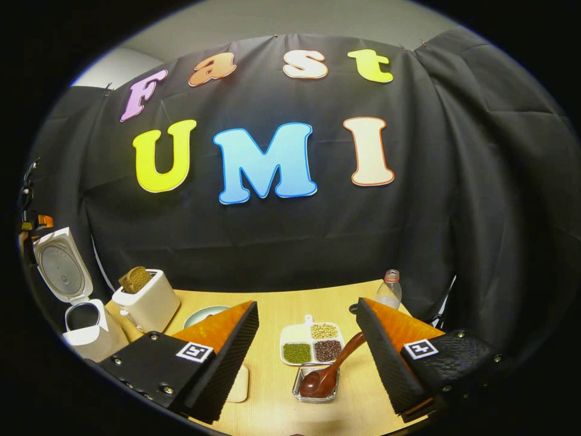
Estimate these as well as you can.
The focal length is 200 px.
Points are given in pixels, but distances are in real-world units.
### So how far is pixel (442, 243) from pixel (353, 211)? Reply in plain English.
Taking depth into account, pixel (442, 243) and pixel (353, 211) are 40.9cm apart.

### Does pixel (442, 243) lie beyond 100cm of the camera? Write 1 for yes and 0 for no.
0

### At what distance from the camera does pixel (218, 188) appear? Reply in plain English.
From where the picture was taken, pixel (218, 188) is about 64.7cm away.

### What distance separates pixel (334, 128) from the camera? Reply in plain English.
From where the picture was taken, pixel (334, 128) is about 62.9cm away.

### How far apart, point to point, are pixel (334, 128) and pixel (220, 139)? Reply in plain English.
The distance separating pixel (334, 128) and pixel (220, 139) is roughly 41.6cm.

